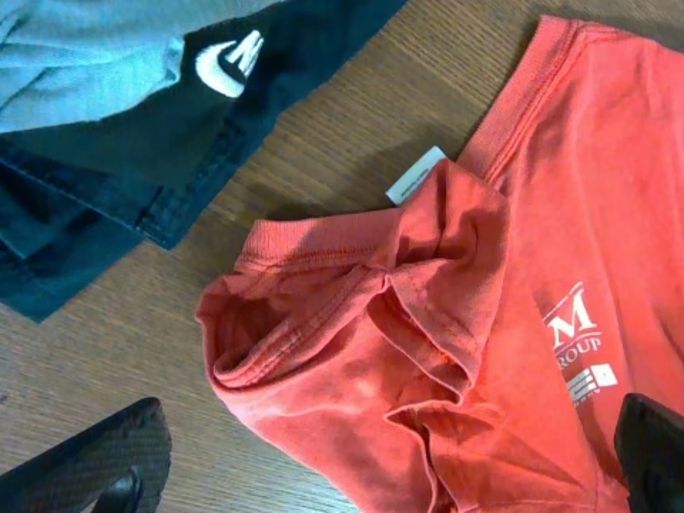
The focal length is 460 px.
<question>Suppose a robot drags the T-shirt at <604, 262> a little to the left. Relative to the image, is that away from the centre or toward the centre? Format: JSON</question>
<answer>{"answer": "toward the centre"}</answer>
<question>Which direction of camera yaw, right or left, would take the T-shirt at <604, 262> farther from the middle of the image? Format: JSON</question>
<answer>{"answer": "left"}</answer>
